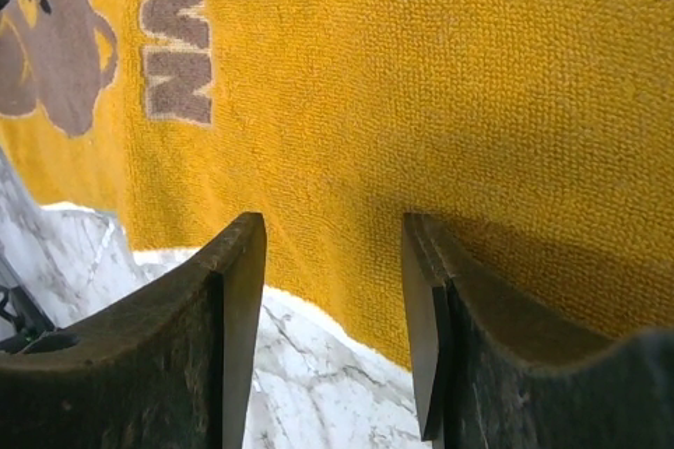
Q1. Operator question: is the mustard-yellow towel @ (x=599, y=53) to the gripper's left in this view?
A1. no

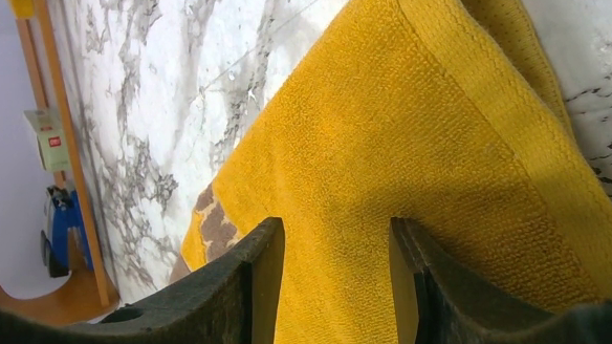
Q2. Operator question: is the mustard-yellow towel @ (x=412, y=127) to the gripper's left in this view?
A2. no

